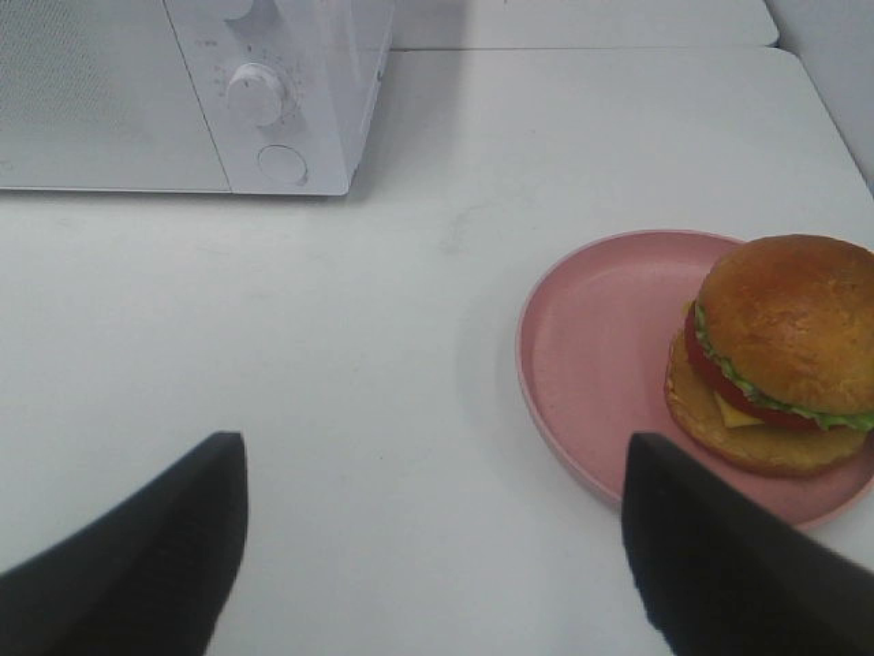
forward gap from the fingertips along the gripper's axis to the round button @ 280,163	41.2 cm
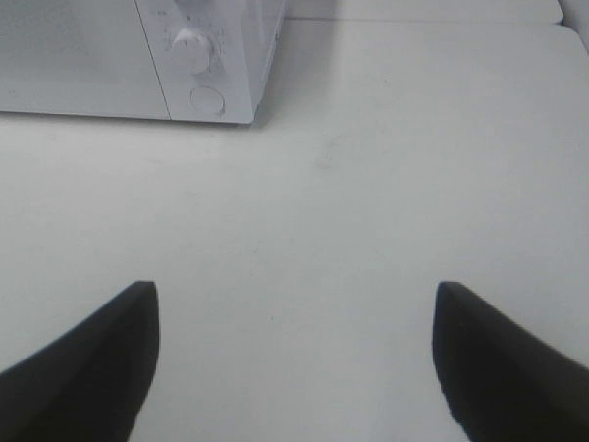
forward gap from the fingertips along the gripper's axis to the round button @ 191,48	36.4 cm
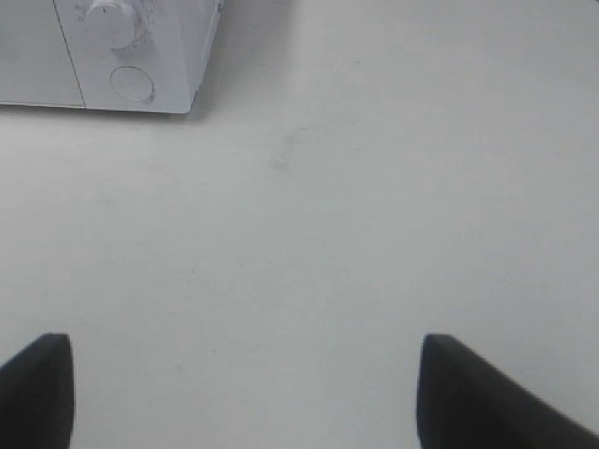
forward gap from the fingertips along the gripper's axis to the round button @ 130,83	41.4 cm
